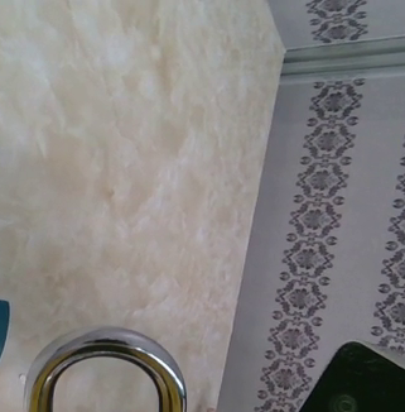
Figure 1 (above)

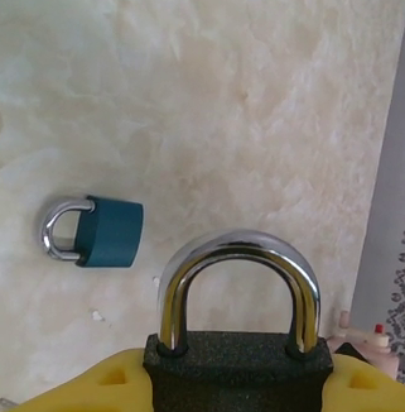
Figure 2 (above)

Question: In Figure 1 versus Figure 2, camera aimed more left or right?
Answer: Right.

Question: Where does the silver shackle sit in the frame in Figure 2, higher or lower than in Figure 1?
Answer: Higher.

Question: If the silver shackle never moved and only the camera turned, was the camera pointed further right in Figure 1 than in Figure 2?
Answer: Yes.

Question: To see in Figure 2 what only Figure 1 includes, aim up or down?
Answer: Up.

